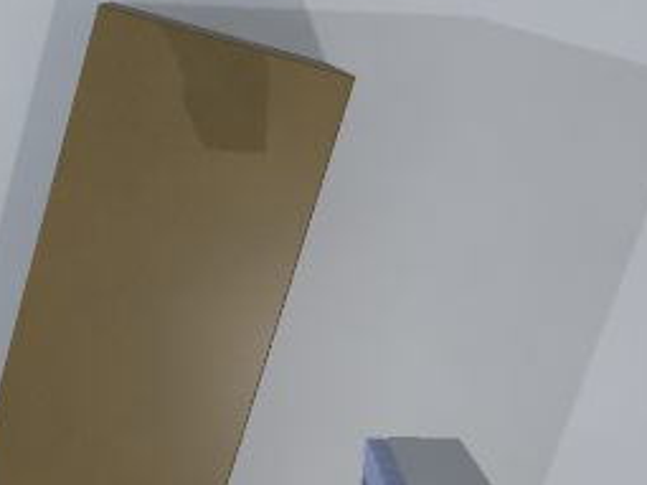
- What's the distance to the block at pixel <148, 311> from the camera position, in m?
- 0.178 metres
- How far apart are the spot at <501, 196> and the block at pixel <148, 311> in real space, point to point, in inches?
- 3.4 inches
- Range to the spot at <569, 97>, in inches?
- 8.5 inches
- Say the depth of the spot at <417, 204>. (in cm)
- 21.8 centimetres
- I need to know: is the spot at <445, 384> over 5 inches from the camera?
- Yes
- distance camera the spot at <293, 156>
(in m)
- 0.175 metres
